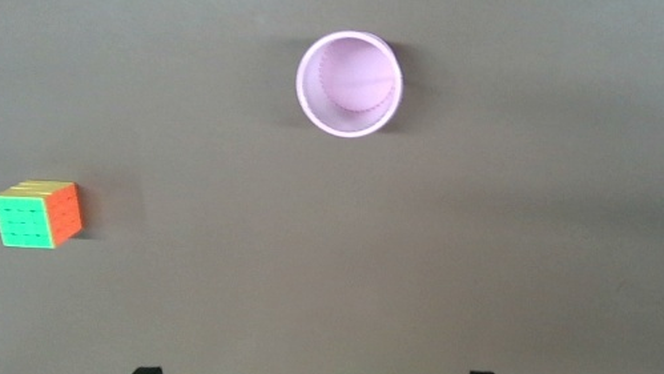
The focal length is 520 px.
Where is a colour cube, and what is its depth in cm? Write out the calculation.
Position in the image: (39, 214)
Opposite edges: (37, 181), (37, 246)
Size in pixels = 246 - 181 = 65 px
Real size ≈ 7.6 cm
Depth = focal length · real size / size in pixels = 520 · 7.6 / 65 = 60.8 cm
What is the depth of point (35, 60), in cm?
55.8
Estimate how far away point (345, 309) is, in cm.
63.1
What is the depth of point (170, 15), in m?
0.53
